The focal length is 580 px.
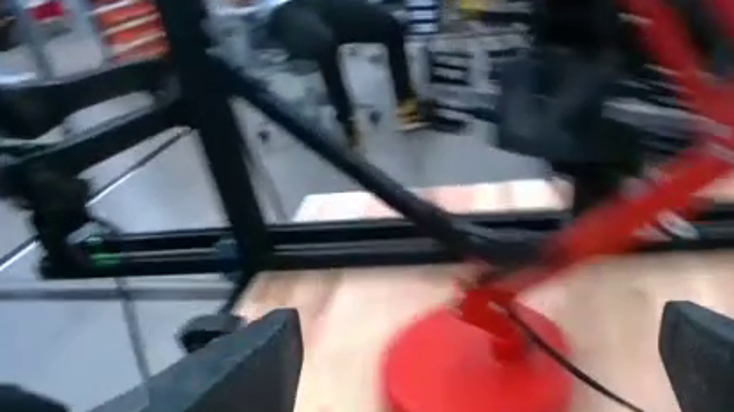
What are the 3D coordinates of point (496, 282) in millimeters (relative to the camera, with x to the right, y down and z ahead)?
(87, 51, 376)

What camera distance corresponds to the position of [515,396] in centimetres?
38.0

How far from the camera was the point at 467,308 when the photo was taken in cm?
39.6

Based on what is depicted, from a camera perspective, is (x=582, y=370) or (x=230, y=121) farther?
(x=230, y=121)

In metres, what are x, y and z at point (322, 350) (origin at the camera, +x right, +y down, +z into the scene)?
(-0.038, 0.129, 0.510)

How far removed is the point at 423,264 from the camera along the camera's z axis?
60.2 cm

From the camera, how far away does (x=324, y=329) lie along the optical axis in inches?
21.10

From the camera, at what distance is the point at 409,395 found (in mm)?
405

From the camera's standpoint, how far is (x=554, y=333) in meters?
0.444

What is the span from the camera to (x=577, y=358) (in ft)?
1.418

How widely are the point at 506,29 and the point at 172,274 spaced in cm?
50.2

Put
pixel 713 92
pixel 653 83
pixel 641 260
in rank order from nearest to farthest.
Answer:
pixel 713 92
pixel 653 83
pixel 641 260

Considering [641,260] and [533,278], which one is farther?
[641,260]

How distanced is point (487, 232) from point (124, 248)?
452 millimetres

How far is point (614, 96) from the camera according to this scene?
0.331 m

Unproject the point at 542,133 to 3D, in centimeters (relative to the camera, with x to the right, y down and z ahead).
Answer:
(10.7, -4.4, 34.1)

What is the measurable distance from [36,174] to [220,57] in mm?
263

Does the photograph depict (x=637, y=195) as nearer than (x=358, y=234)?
Yes

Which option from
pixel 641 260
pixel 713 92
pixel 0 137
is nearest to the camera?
pixel 713 92

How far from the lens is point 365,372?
1.546 ft

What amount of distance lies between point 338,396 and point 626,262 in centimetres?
30.3

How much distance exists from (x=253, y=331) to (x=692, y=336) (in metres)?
0.073

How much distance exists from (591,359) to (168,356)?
406 mm
